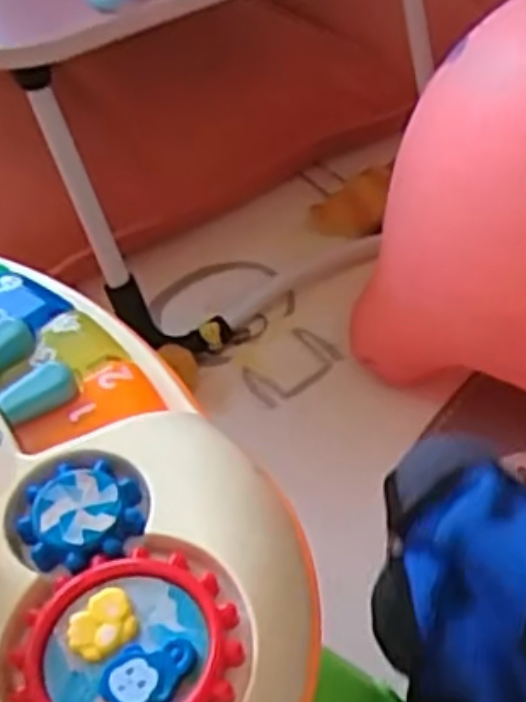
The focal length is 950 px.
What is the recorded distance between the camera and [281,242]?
0.811 m

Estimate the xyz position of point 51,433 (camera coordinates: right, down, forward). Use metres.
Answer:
(-0.073, 0.030, 0.340)

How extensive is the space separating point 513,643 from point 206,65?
1.775 feet

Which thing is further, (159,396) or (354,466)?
(354,466)

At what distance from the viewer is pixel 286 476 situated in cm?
66.4

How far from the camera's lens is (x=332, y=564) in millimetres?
616

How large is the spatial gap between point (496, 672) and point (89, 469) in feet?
0.625

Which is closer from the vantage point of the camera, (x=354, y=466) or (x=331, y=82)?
(x=354, y=466)

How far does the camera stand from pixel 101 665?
0.906 feet

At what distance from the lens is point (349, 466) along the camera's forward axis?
670mm

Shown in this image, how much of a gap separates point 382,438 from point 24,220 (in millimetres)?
313

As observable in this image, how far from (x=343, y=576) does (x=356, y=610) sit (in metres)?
0.024

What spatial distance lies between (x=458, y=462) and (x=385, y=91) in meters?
0.476

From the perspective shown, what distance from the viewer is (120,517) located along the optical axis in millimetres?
306

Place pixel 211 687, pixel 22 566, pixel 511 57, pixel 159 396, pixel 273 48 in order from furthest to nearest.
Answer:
pixel 273 48
pixel 511 57
pixel 159 396
pixel 22 566
pixel 211 687

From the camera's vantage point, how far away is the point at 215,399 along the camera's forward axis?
70.8 centimetres

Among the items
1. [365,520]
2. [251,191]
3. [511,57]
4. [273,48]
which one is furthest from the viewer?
[251,191]

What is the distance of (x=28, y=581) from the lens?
295mm

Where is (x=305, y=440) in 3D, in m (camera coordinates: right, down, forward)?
(0.032, 0.066, 0.686)

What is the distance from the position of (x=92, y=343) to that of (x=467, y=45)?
0.325 meters

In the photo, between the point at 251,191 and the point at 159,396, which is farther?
the point at 251,191

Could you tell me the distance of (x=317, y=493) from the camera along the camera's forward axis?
654mm

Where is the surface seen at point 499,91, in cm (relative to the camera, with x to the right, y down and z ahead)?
(13.0, -14.1, 51.7)
